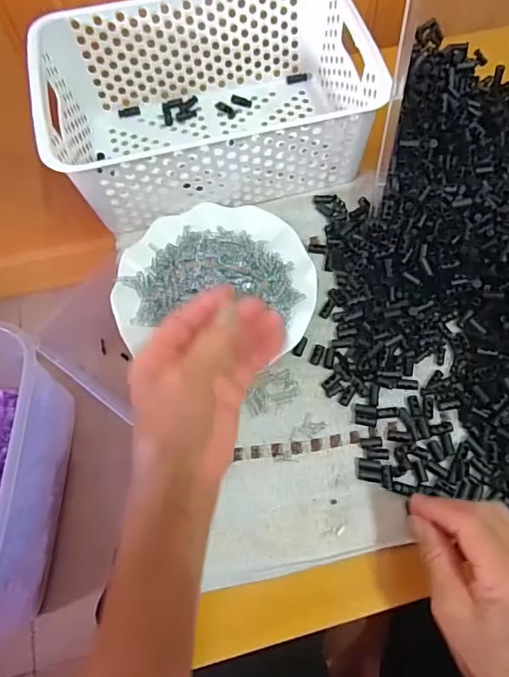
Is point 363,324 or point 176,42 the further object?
point 176,42

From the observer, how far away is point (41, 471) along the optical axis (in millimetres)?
808

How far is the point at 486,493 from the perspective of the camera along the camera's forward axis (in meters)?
0.391

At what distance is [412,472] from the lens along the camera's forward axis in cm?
40.1

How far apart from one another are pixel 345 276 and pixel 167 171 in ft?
0.619

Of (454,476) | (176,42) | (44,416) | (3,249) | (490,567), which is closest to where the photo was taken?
(490,567)

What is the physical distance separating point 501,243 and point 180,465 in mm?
336

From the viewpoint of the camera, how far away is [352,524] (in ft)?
1.277

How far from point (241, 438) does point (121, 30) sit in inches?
16.90

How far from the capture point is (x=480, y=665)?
28.2 cm

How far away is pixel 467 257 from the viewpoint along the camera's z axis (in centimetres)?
44.1

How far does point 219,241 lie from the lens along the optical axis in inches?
18.98

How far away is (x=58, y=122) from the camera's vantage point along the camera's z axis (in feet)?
1.554

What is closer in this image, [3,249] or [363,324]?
[363,324]

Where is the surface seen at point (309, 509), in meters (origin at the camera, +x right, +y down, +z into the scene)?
(0.046, 0.140, 0.403)

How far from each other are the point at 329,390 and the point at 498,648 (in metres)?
0.219

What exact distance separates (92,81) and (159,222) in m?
0.189

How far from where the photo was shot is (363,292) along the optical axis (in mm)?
457

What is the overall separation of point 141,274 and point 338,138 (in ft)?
0.736

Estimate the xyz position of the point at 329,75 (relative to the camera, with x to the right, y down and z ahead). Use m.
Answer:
(0.086, -0.297, 0.553)

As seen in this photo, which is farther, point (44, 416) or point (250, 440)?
point (44, 416)

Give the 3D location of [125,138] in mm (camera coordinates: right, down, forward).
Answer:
(-145, -228, 572)

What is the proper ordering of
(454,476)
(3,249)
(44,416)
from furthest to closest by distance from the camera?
(3,249)
(44,416)
(454,476)
